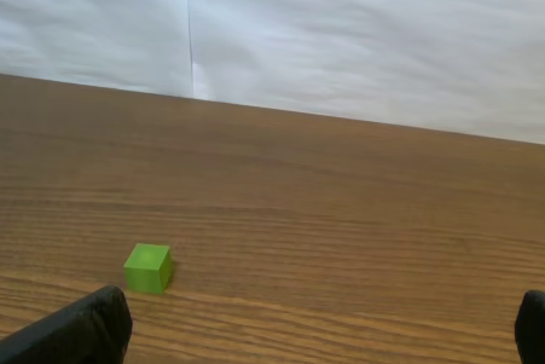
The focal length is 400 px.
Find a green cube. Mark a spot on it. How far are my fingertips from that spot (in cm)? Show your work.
Where the fingertips would meet: at (321, 310), depth ~ 9.9 cm
Green cube: at (149, 263), depth ~ 30.2 cm
Ahead = object depth - fingertip depth = 30.2 - 9.9 = 20.3 cm
Right of the fingertips ~ -13.2 cm
Down from the fingertips ~ 2.6 cm
Straight-line distance = sqrt(ahead**2 + right**2 + down**2) = sqrt(20.3**2 + (-13.2)**2 + 2.6**2) = 24.4 cm
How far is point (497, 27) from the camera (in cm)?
55.1
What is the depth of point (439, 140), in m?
0.602
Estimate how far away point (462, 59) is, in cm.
57.8
